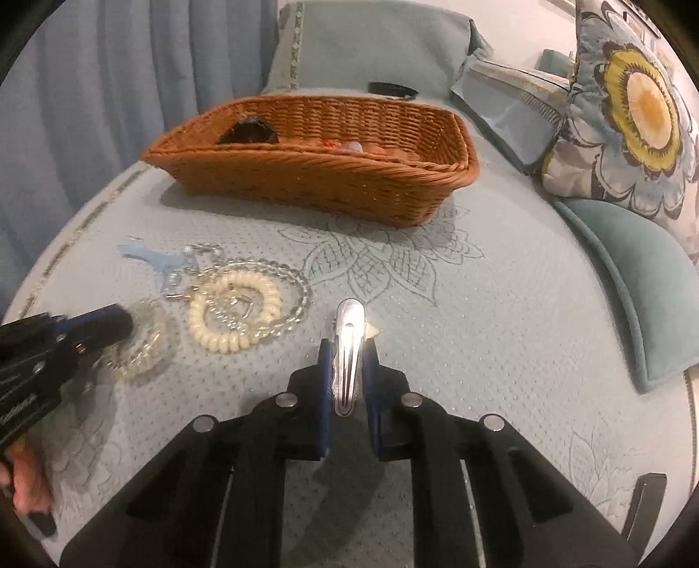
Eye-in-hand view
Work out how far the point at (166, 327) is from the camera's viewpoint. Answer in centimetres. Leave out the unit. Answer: 13.3
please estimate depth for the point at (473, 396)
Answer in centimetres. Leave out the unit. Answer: 11.6
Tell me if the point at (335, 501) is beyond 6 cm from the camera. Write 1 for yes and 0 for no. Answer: 1
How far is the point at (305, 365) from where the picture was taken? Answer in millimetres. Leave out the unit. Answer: 125
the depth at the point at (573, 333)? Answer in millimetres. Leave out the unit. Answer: 149
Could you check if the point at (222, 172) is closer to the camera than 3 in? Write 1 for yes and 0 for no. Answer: 0
